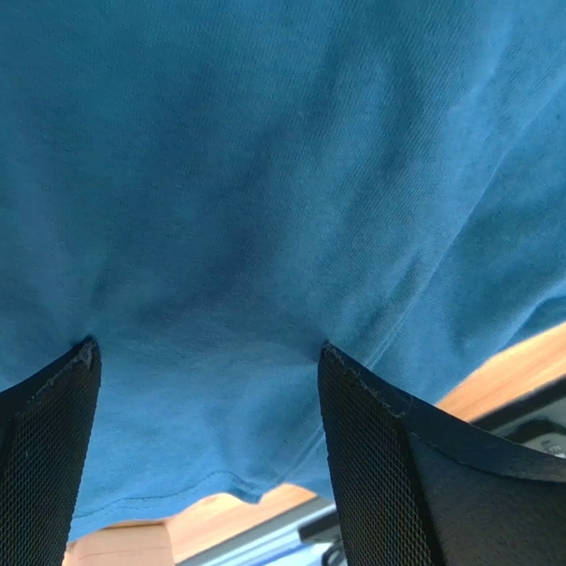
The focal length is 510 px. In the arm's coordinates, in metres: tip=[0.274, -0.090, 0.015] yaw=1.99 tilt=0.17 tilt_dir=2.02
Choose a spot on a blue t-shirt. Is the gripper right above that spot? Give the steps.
Blue t-shirt: pixel (229, 181)
Spot straight below the gripper: (205, 344)
Gap right in the picture ≈ 0.005 m
Gap up in the picture ≈ 0.058 m
Picture right, in the arm's axes = (cos(yaw), sin(yaw)) = (cos(1.99), sin(1.99)) = (-0.407, 0.913)
Picture up, in the arm's axes = (-sin(yaw), cos(yaw)) = (-0.913, -0.407)
Move = gap right · picture right + gap up · picture up = 0.005 · (-0.407, 0.913) + 0.058 · (-0.913, -0.407) = (-0.055, -0.019) m
New position = tip + move = (0.274, -0.090) + (-0.055, -0.019) = (0.219, -0.109) m
Distance to move = √((-0.055)² + (-0.019)²) = 0.058 m
Lined up (within 0.02 m)? 0.058 ≥ 0.02, so no
